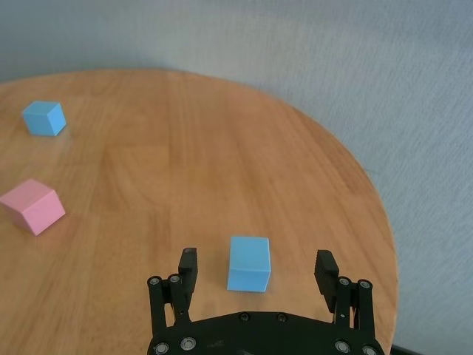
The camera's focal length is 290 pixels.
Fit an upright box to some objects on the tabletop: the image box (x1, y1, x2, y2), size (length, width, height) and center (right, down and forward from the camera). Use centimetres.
1. blue cube: [227, 237, 271, 292]; [2.9, 2.9, 3.1]; [0.9, 6.8, 22.4] cm

